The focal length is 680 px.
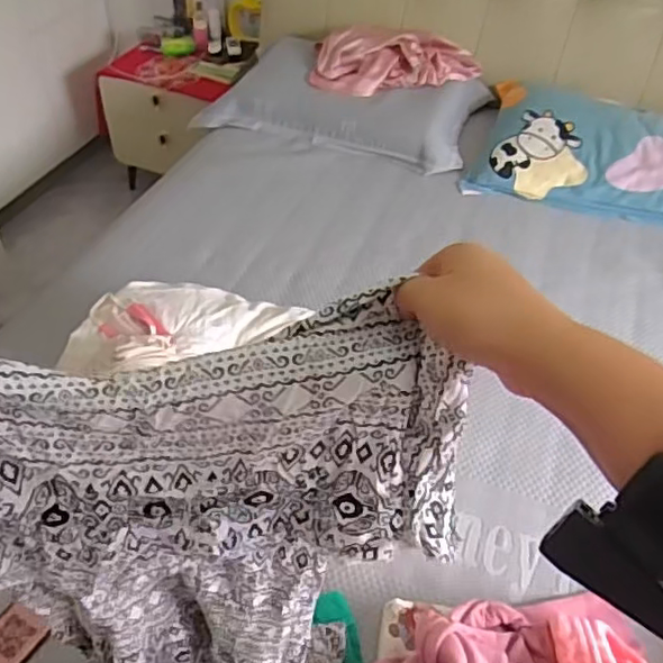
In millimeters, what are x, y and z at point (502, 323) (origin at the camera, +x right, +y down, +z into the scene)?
(81, -4, 318)

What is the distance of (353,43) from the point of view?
180.3 centimetres

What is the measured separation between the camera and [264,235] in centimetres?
152.0

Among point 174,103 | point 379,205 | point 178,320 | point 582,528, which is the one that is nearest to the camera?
point 582,528

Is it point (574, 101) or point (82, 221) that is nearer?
point (574, 101)

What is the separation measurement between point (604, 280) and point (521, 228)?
224 millimetres

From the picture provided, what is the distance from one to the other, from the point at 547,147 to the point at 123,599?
4.802ft

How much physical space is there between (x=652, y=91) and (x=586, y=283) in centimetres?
71.8

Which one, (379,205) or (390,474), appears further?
(379,205)

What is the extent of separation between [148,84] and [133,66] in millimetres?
119

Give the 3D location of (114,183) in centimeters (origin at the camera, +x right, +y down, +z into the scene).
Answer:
(-79.1, -53.8, 245.8)

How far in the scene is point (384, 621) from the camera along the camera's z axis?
0.890 m

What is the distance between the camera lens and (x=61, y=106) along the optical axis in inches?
91.50

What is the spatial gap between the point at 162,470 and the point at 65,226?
2143mm

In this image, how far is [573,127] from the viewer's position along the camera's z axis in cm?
166.6

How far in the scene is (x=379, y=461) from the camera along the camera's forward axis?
421 millimetres

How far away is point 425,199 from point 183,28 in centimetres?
126.8

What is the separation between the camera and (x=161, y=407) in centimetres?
37.0

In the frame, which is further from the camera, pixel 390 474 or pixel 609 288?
pixel 609 288

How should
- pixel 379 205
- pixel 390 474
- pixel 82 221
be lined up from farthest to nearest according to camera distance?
pixel 82 221 → pixel 379 205 → pixel 390 474

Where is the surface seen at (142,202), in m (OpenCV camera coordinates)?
(-0.440, -0.299, 1.570)

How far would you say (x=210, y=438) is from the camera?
395 millimetres

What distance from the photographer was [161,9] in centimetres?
233.4
